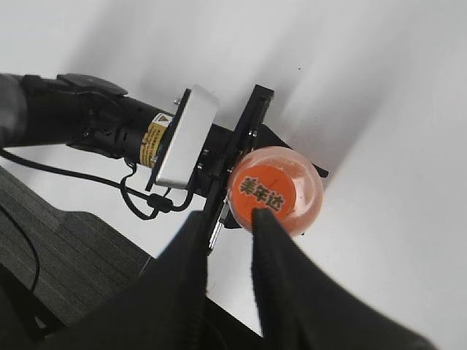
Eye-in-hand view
The approach depth from the fingertips to the cap at (265,192) is about 47 mm.
The left/right gap between the gripper fingers and the cap at (265,192) measures 17 mm to the right.
